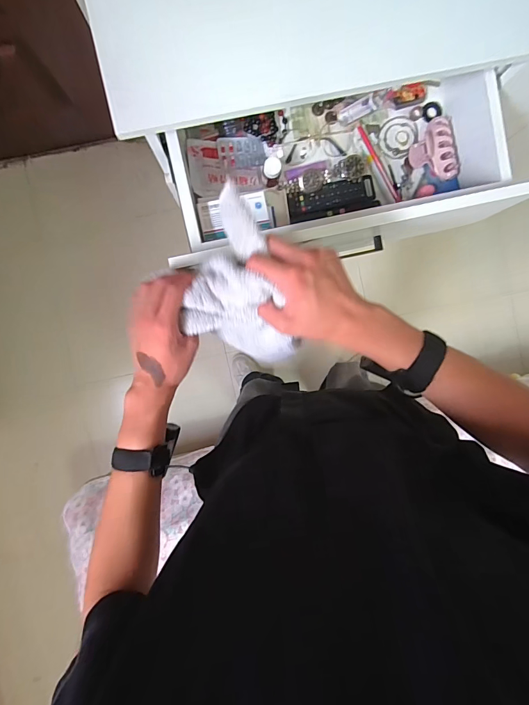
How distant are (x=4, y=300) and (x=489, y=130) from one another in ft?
5.552

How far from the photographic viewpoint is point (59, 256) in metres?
1.549

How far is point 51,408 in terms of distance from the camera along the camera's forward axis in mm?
1526

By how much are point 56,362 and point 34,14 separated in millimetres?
1131

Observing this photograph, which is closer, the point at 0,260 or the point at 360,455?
the point at 360,455

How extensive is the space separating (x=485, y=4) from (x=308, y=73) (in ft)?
1.570

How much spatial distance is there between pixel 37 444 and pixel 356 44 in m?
1.834

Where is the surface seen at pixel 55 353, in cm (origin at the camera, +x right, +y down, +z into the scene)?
(-85.9, 0.4, 150.4)

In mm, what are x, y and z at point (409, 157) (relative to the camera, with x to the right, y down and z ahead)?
(259, -350, 654)

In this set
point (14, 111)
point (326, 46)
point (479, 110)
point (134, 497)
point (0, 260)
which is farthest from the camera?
point (0, 260)

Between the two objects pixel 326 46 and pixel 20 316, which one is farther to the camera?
pixel 20 316

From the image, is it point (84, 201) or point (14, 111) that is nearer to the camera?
point (14, 111)

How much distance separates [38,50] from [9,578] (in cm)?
198.5

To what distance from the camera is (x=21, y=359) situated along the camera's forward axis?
4.865ft

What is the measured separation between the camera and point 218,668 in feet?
0.850

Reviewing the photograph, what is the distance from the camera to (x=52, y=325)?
150.9 centimetres

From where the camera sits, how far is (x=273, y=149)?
25.61 inches

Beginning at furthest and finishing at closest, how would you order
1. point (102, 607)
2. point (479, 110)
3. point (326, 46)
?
point (326, 46) > point (479, 110) > point (102, 607)

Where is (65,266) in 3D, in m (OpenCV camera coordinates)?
(-0.847, -0.367, 1.560)

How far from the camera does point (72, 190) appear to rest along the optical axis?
1.517 metres

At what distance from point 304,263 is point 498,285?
4.934 feet

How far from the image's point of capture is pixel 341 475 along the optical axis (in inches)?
14.17

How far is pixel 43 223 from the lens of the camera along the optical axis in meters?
1.486
